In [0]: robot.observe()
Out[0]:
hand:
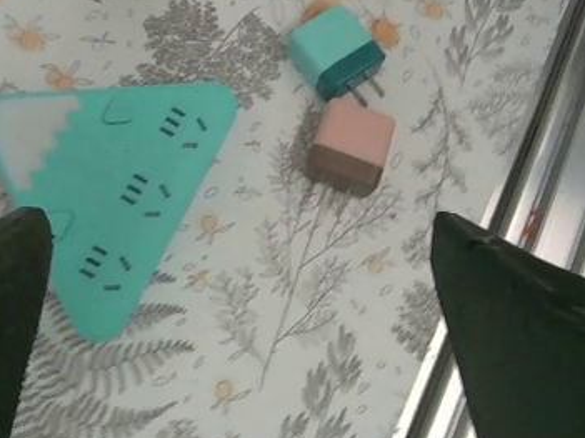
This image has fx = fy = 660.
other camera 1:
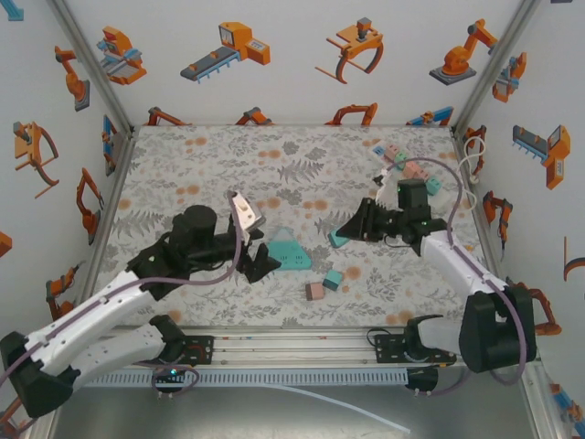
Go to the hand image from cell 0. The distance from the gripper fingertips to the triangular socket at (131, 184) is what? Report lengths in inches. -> 8
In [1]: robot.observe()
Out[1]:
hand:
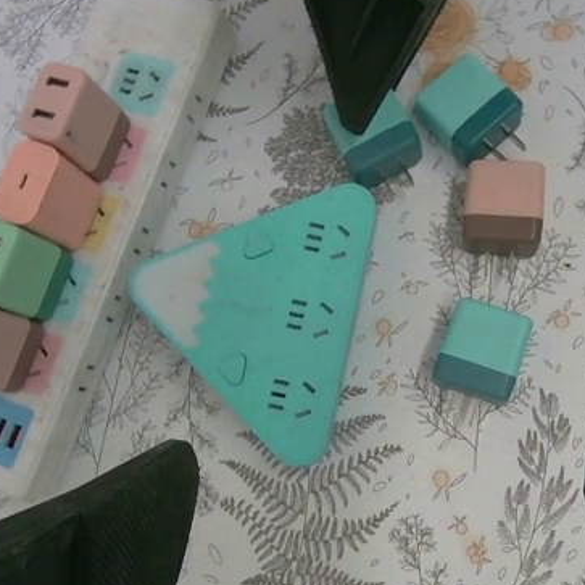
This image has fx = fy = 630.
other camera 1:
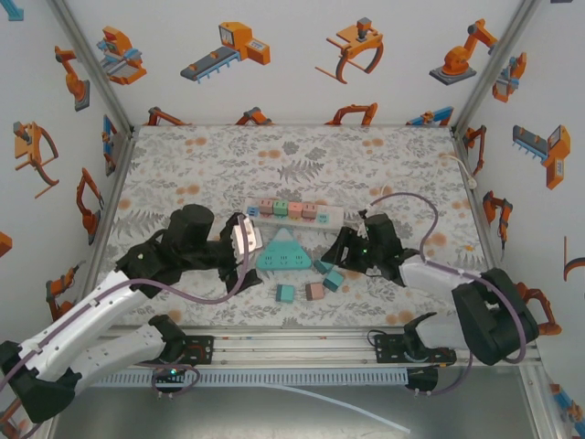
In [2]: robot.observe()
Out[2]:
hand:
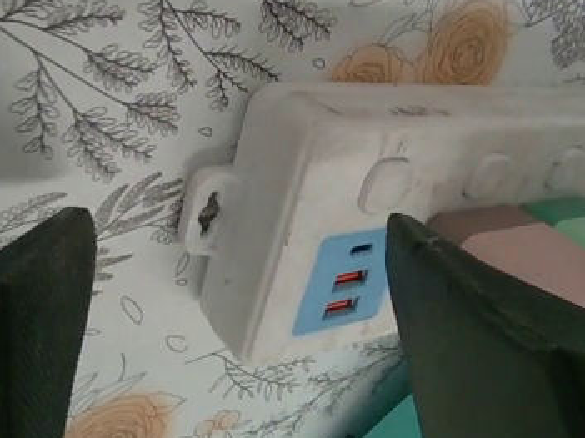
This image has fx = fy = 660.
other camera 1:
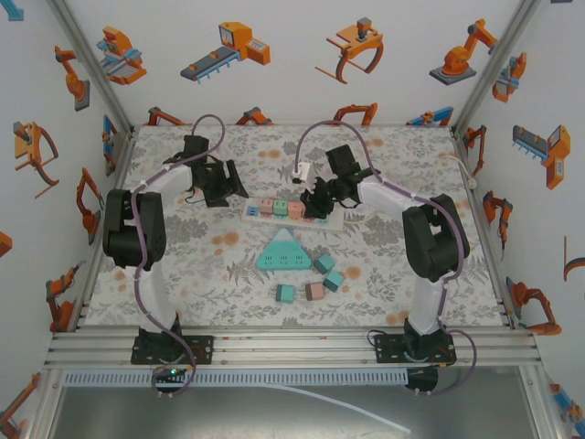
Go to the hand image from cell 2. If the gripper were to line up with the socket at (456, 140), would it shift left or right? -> right
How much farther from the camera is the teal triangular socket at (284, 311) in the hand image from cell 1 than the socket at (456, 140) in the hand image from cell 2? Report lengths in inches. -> 6
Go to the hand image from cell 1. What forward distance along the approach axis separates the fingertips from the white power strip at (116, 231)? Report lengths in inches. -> 8
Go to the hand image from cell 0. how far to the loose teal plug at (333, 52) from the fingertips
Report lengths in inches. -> 10
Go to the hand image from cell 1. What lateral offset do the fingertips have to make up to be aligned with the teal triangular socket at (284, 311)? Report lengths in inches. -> left: 2
